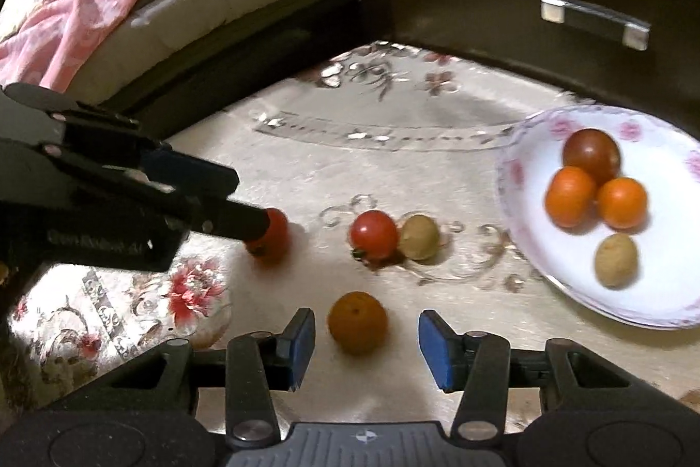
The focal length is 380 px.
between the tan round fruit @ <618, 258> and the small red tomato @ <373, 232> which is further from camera Farther: the small red tomato
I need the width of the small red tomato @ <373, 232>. Looks like 2.8 cm.
